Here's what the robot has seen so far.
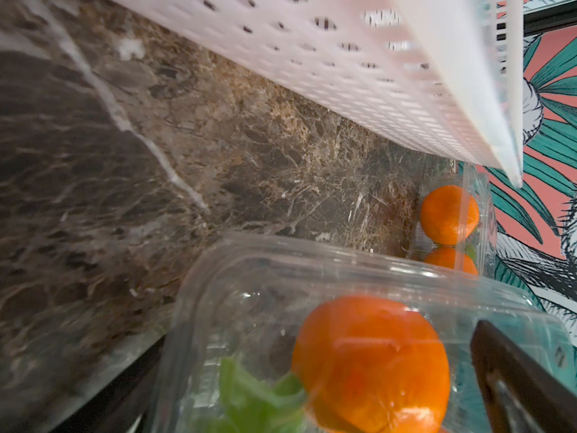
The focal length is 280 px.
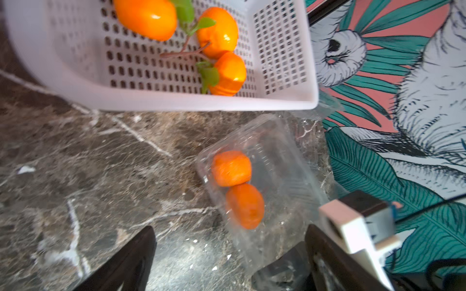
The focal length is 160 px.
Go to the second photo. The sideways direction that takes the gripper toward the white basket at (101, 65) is left.
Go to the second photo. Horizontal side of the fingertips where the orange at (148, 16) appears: left
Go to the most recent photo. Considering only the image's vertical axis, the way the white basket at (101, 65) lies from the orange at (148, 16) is down.
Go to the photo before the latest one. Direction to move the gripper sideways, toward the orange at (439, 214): right.
